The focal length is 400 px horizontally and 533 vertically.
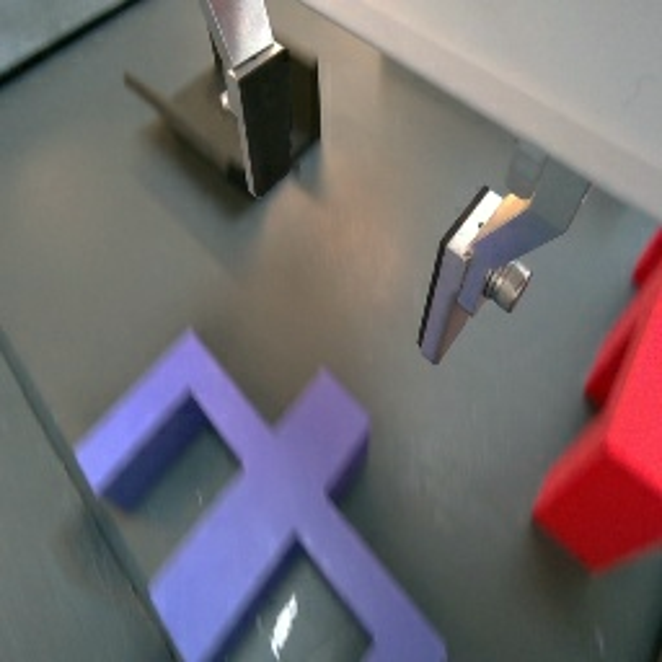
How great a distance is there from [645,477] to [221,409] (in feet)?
0.53

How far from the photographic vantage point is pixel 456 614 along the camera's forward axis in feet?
0.57

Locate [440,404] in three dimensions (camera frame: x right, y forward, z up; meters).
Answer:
(0.062, 0.215, -0.030)

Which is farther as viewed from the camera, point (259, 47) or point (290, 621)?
point (290, 621)

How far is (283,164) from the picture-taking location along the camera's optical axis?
18.6 cm

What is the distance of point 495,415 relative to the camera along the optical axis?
8.29 inches

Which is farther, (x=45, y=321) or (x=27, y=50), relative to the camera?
(x=27, y=50)

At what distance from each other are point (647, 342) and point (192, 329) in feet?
0.73

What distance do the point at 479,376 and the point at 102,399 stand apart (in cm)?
21.1

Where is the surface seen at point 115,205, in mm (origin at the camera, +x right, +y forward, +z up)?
(-152, 293, 68)

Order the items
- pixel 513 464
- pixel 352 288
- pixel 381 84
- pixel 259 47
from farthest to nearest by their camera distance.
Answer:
pixel 381 84, pixel 352 288, pixel 513 464, pixel 259 47

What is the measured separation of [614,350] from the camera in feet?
0.62

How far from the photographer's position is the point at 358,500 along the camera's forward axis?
0.20m

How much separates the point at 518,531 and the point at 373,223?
0.528 feet

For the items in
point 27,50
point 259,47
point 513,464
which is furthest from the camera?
point 27,50

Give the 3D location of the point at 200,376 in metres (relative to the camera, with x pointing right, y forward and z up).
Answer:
(-0.060, 0.195, -0.017)

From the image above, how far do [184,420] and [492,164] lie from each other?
245 mm

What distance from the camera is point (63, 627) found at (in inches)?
6.09

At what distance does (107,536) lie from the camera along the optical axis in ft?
0.64

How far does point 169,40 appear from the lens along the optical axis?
384 millimetres

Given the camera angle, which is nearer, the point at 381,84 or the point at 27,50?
the point at 381,84

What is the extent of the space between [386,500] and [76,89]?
0.38m

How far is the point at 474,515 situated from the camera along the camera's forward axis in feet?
0.62
